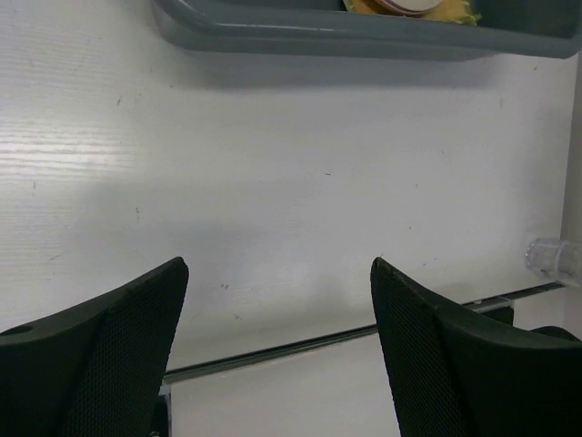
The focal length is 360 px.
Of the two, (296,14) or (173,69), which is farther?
(173,69)

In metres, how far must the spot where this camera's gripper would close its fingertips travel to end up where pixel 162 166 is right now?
0.239

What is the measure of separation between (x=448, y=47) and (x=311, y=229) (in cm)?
23.3

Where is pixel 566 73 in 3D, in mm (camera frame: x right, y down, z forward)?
(514, -276, 658)

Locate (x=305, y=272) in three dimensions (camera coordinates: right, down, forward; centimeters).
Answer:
(1.7, 6.2, 43.6)

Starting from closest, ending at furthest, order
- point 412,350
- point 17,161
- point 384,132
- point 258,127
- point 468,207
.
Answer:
point 412,350
point 17,161
point 258,127
point 384,132
point 468,207

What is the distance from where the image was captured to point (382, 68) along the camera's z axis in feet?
1.492

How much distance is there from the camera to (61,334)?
0.233ft

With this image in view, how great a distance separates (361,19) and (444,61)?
0.971 ft

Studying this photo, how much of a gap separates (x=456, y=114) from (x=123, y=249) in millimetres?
486

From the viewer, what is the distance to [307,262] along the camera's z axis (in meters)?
0.436

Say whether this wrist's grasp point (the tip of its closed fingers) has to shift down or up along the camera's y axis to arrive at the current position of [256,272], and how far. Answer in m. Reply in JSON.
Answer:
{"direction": "down", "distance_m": 0.041}

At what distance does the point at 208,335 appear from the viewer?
1.270ft

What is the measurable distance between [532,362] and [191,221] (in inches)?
13.55

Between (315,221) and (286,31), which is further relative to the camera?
(315,221)

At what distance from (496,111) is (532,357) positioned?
25.04 inches

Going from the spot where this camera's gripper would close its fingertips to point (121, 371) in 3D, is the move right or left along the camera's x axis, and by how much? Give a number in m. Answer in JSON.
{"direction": "left", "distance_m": 0.037}

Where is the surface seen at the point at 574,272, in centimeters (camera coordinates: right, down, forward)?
(50.3, 9.0, 62.7)

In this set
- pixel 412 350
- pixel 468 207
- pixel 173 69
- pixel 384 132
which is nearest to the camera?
pixel 412 350

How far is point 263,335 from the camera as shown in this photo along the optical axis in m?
0.419

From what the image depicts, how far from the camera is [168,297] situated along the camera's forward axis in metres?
0.125

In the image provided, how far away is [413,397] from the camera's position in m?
0.094

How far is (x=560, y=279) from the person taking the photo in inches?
25.41

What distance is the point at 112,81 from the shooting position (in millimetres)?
316

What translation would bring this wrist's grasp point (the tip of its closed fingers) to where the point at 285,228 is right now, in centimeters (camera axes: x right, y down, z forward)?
(0.0, -0.9, 26.7)

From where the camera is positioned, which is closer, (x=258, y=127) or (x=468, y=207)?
(x=258, y=127)

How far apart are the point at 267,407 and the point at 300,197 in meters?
0.256
